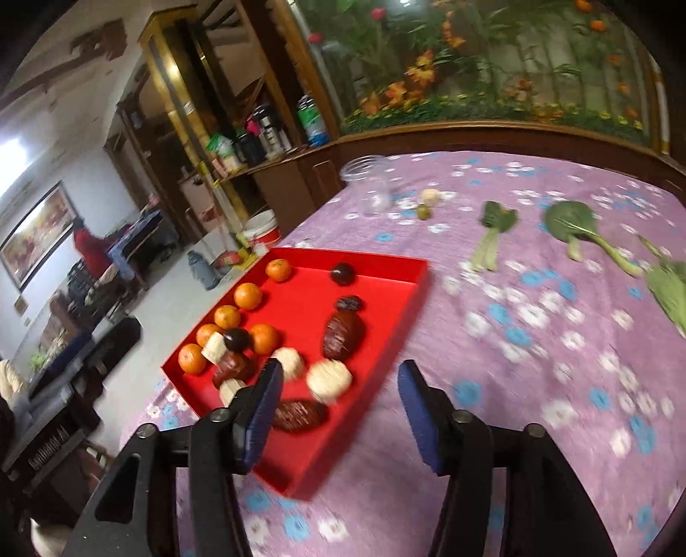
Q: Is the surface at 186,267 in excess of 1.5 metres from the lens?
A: yes
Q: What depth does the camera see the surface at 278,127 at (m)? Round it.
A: 1.5 metres
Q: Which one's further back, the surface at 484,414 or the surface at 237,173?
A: the surface at 237,173
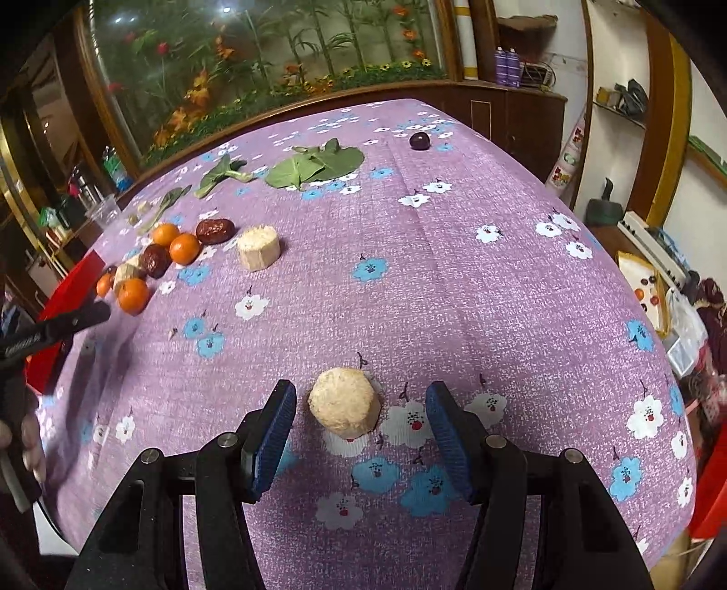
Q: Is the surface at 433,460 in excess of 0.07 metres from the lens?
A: yes
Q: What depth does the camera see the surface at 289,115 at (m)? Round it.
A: 1.0 metres
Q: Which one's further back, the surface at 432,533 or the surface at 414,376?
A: the surface at 414,376
